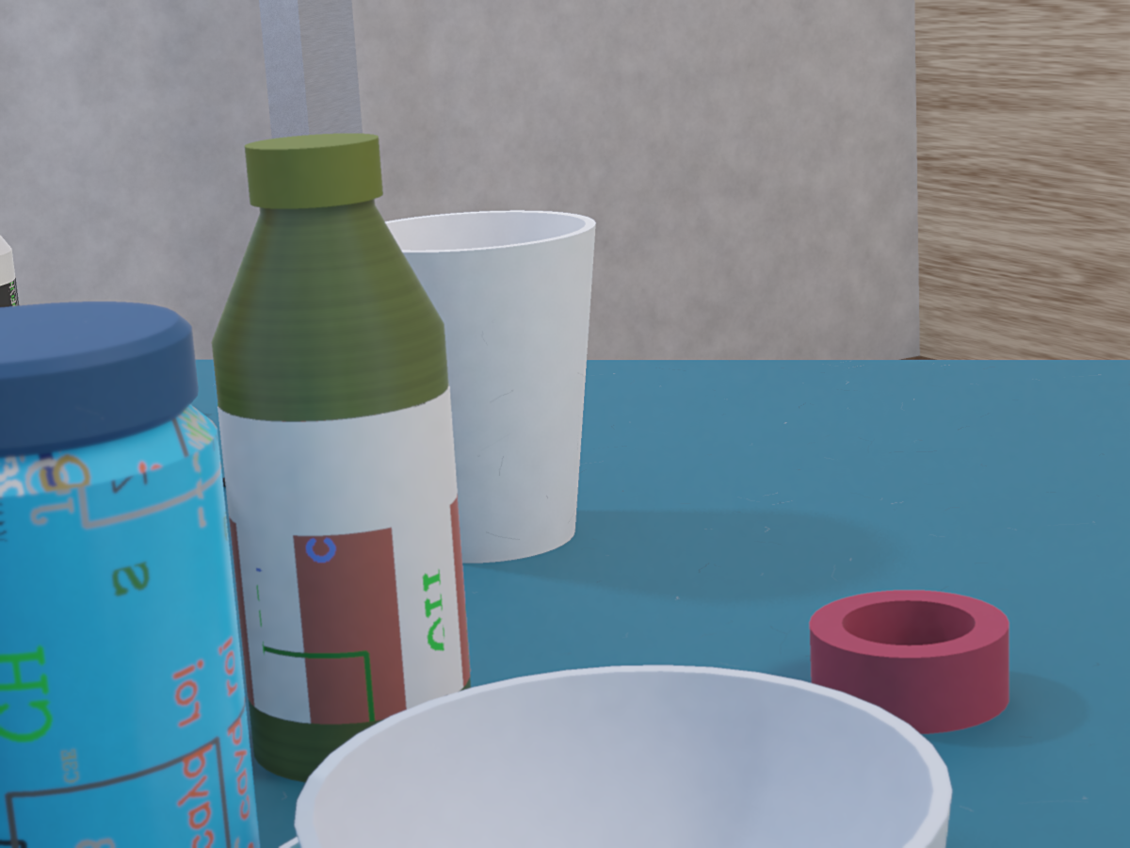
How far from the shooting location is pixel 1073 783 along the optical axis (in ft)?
1.435

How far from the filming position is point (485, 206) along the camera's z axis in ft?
10.861

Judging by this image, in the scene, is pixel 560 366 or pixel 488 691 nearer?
pixel 488 691

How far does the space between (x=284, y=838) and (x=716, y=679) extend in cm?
10.7

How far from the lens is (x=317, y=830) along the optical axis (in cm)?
34.2

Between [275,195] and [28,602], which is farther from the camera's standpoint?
[275,195]

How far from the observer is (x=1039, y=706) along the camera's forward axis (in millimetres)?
480

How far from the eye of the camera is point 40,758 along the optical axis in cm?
32.0

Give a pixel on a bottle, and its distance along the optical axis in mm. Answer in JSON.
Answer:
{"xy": [336, 460], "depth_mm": 440}

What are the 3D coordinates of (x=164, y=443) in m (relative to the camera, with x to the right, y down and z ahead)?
(-0.065, 0.003, 0.325)

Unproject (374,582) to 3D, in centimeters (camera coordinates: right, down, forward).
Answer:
(-4.3, 3.6, 44.8)

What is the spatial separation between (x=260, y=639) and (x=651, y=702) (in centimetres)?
10.7

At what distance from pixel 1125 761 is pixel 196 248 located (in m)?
2.743

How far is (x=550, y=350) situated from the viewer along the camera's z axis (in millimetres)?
599

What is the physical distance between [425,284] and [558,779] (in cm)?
22.1

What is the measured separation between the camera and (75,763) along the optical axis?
1.053 feet

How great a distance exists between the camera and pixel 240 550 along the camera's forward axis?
1.503 ft
